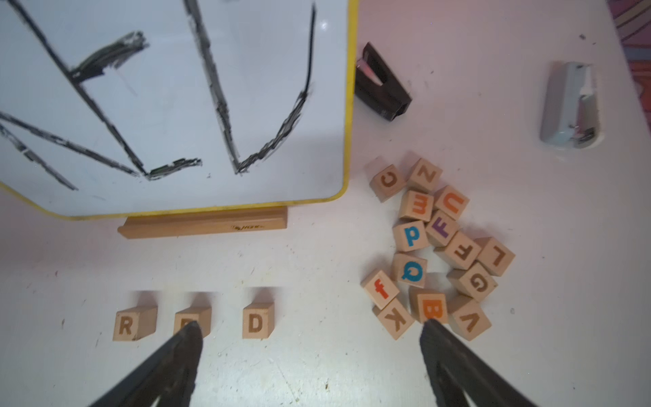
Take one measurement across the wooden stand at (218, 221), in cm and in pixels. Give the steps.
Physical size ≈ 19.9 cm
Edges: (117, 229), (287, 217)
Size in pixels = √((287 - 117)² + (229 - 217)²) = 170 px
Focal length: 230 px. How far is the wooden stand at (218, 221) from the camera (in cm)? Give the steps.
Depth = focal length × physical size / size in pixels = 230 × 19.9 / 170 = 26.9 cm
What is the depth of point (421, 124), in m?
0.325
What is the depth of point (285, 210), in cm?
26.4
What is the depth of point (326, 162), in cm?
22.4
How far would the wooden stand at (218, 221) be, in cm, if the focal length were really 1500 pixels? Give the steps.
Depth = focal length × physical size / size in pixels = 1500 × 19.9 / 170 = 175.6 cm
